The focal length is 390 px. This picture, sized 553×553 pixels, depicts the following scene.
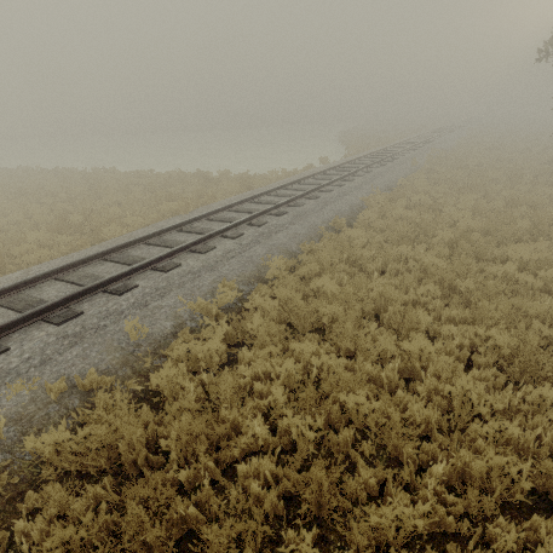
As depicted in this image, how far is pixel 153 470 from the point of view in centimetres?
457

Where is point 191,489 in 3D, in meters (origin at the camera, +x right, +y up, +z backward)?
(-0.95, -2.42, -4.27)

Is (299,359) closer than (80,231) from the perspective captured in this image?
Yes

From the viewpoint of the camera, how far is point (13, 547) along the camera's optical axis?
385cm

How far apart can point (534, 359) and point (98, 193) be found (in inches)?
742

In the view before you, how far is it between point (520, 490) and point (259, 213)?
9.77m

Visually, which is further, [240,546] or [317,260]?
[317,260]

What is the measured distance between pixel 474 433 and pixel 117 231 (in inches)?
439

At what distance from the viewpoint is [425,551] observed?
11.1 feet

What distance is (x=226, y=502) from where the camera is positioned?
4.07m

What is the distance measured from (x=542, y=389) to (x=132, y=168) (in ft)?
113

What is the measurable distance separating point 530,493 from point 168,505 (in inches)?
152

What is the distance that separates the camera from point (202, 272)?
8.76 meters

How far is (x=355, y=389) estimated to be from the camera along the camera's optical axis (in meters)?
5.09

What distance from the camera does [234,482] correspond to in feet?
14.1

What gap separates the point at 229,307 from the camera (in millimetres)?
7633

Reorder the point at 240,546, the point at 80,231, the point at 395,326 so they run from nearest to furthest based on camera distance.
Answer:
the point at 240,546 → the point at 395,326 → the point at 80,231

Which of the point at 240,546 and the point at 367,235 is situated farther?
the point at 367,235

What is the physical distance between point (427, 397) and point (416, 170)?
702 inches

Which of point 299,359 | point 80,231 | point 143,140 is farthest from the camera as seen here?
point 143,140
